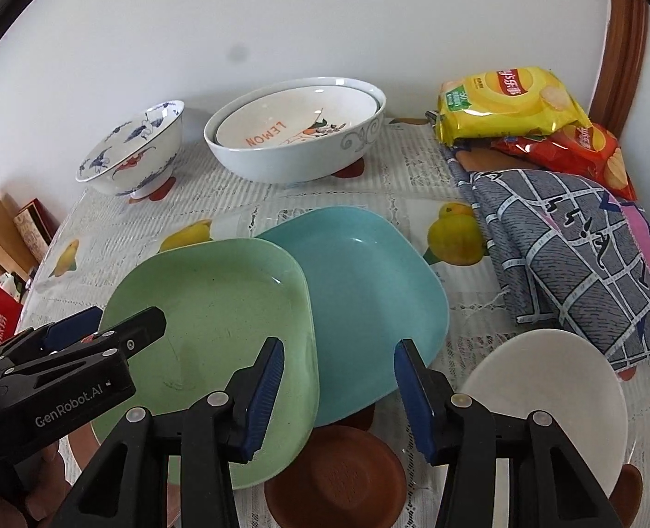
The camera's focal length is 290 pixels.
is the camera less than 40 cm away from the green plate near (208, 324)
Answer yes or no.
yes
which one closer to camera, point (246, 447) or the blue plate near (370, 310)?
Point (246, 447), it seems.
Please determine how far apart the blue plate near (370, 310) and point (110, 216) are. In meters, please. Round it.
Straight line: 0.38 m.
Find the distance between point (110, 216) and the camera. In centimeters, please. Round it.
Around 32 cm.
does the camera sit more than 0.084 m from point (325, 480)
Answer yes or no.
yes
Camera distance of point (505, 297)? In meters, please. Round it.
About 0.18 m from the camera.
